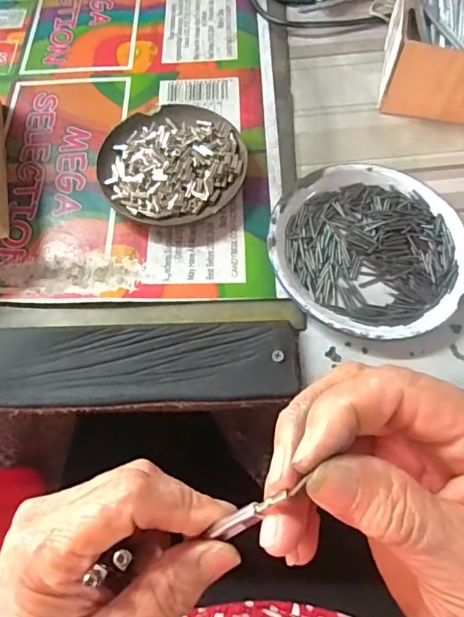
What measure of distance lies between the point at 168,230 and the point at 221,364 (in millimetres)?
109

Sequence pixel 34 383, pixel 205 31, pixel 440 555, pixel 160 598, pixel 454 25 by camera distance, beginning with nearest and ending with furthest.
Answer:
1. pixel 440 555
2. pixel 160 598
3. pixel 34 383
4. pixel 454 25
5. pixel 205 31

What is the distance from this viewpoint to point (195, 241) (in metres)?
0.352

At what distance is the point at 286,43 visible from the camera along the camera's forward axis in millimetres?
433

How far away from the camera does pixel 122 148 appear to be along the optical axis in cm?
36.8

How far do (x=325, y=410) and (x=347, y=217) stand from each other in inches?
8.90

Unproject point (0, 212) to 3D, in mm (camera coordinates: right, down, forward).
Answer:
(-174, -72, 344)

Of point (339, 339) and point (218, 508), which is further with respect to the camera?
point (339, 339)

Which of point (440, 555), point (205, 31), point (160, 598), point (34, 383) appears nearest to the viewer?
point (440, 555)

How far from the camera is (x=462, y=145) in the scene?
0.390 meters

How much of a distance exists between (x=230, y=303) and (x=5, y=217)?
0.607 ft

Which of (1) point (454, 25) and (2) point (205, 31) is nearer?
(1) point (454, 25)

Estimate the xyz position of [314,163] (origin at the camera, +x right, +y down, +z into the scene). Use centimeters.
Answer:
(6.6, -11.8, 38.4)

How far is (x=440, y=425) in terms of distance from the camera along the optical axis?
0.532 ft

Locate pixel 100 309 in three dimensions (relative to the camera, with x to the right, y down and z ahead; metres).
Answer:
(-0.092, 0.000, 0.333)

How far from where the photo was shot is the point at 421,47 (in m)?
0.339

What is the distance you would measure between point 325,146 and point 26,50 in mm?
305

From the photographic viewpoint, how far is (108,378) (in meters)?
0.312

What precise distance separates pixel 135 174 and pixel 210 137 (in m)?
0.067

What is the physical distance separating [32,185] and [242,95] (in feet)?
0.645

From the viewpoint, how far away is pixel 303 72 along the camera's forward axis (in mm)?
420

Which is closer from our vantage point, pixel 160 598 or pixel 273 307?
pixel 160 598

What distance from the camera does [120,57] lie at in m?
0.428
